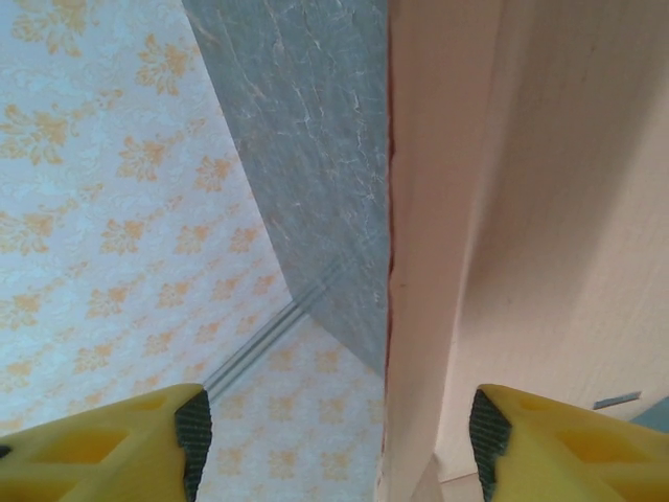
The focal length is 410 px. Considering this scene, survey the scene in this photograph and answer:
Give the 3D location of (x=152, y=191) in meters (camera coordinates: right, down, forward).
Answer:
(-0.205, -0.061, 0.446)

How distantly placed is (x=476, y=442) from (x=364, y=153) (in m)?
0.24

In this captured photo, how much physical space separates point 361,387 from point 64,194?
59.1 centimetres

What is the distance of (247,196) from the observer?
56.0cm

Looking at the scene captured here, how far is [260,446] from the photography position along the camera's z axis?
2.403 ft

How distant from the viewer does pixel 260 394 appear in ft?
2.57

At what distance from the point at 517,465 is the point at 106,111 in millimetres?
409

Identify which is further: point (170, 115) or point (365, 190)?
point (170, 115)

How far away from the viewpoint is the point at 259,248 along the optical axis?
656 millimetres

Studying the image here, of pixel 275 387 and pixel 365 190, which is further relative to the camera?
pixel 275 387

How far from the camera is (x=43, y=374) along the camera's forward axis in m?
0.48

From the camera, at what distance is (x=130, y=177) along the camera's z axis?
0.42 metres

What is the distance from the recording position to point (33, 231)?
1.229ft

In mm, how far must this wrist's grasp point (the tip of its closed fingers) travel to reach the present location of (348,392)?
720

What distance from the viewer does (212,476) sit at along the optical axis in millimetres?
710

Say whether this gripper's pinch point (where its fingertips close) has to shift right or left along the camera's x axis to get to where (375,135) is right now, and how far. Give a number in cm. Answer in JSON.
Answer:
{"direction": "right", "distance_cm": 2.5}

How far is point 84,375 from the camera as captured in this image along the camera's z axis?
52.9 centimetres

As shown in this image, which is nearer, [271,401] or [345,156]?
[345,156]

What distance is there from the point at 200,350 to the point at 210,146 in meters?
0.39

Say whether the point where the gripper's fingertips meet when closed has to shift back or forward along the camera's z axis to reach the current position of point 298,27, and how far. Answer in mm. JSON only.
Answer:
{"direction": "forward", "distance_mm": 169}

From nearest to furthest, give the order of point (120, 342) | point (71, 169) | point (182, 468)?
point (182, 468), point (71, 169), point (120, 342)

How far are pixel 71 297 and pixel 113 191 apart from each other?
0.440 ft

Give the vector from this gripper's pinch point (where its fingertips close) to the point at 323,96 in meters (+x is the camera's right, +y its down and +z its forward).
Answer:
(-0.011, -0.144, 0.200)

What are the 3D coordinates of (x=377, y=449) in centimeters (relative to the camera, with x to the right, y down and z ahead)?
(6.9, 35.4, 71.5)

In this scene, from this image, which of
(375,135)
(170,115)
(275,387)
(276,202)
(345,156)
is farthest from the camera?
(275,387)

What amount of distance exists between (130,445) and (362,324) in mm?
535

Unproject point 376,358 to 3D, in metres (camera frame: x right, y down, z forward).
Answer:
(0.060, 0.175, 0.649)
